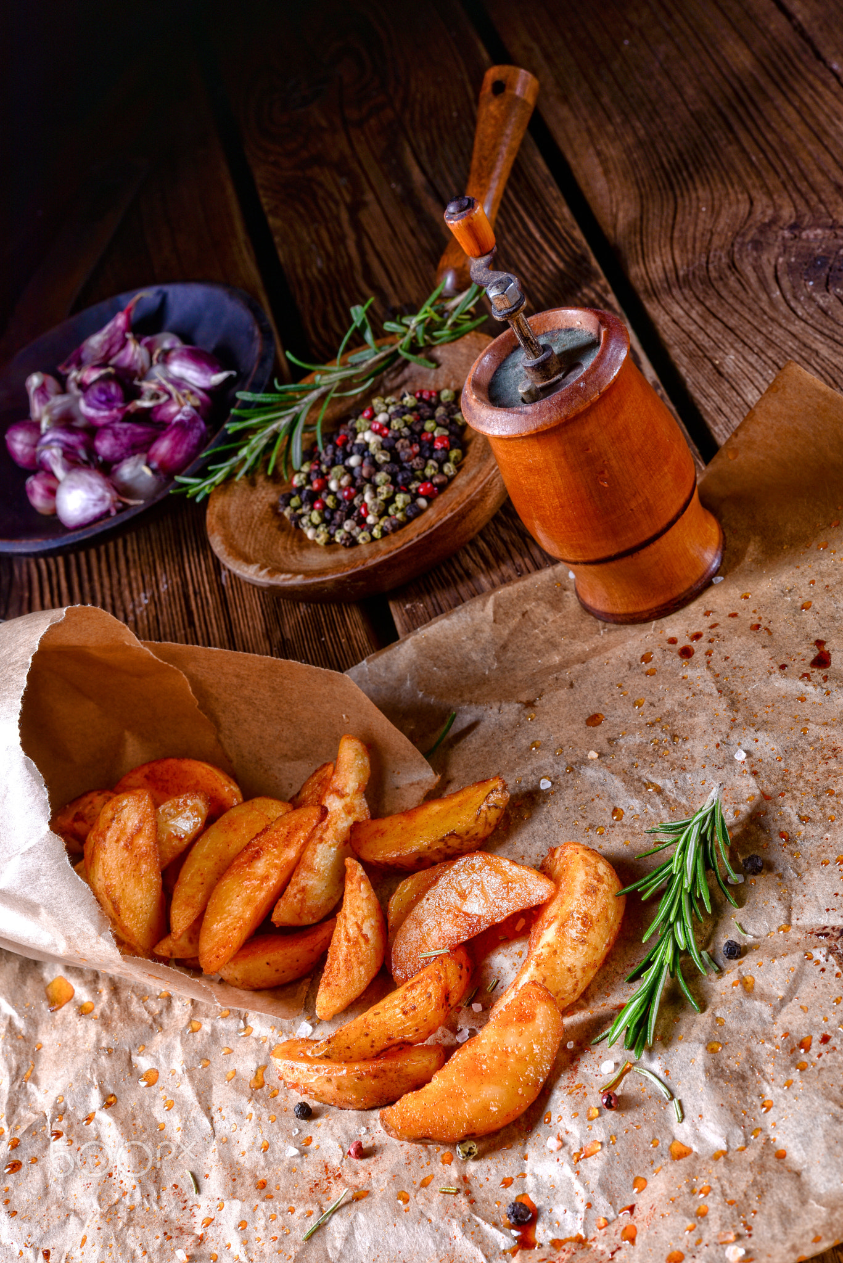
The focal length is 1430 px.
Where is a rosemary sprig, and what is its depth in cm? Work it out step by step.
Location: (335, 379)
Edges: (181, 488), (477, 288)
Apparent span = √((477 − 181)² + (488 − 288)²) = 357 px
Real span ≈ 17.0 cm
Depth = focal length × real span ÷ apparent span = 1430 × 17.0 ÷ 357 = 68.1 cm
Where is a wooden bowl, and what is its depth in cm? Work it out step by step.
Location: (380, 559)
Edges: (239, 576), (487, 442)
Apparent span = √((487 − 239)² + (576 − 442)²) = 282 px
Real span ≈ 12.3 cm
Depth = focal length × real span ÷ apparent span = 1430 × 12.3 ÷ 282 = 62.4 cm
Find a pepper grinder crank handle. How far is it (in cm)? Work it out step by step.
Location: (503, 295)
Edges: (455, 198), (549, 385)
Apparent span = √((549 − 455)² + (385 − 198)²) = 209 px
Real span ≈ 6.9 cm
Depth = focal length × real span ÷ apparent span = 1430 × 6.9 ÷ 209 = 47.2 cm
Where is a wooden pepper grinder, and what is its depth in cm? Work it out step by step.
Location: (585, 448)
Edges: (452, 201), (673, 607)
Apparent span = √((673 − 452)² + (607 − 201)²) = 462 px
Real span ≈ 16.2 cm
Depth = focal length × real span ÷ apparent span = 1430 × 16.2 ÷ 462 = 50.1 cm
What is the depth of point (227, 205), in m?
0.879
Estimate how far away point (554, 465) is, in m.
0.491
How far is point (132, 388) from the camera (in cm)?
73.5
